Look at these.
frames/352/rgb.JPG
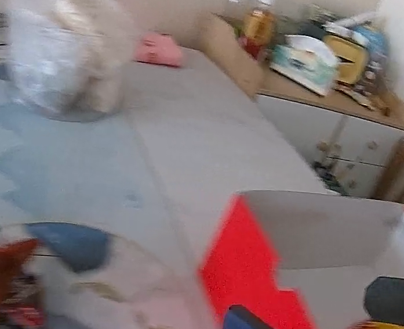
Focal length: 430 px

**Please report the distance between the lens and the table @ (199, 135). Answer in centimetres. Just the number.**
72

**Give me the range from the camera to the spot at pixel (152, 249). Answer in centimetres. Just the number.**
46

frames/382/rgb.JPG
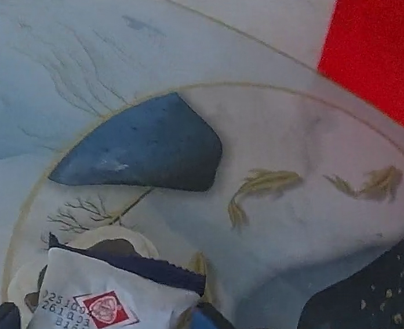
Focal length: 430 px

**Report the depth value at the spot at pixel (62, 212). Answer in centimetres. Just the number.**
20

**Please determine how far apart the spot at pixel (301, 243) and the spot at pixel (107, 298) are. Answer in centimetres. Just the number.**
10

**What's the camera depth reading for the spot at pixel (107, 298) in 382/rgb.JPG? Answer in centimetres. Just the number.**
15

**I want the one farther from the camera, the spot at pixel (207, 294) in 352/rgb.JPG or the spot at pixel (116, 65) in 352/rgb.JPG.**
spot at pixel (116, 65) in 352/rgb.JPG

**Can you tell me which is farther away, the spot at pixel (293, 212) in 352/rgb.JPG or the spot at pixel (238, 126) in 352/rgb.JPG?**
spot at pixel (238, 126) in 352/rgb.JPG

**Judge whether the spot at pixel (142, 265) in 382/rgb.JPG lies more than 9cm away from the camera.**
yes

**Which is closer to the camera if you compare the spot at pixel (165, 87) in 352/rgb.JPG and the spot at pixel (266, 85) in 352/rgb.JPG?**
spot at pixel (165, 87) in 352/rgb.JPG

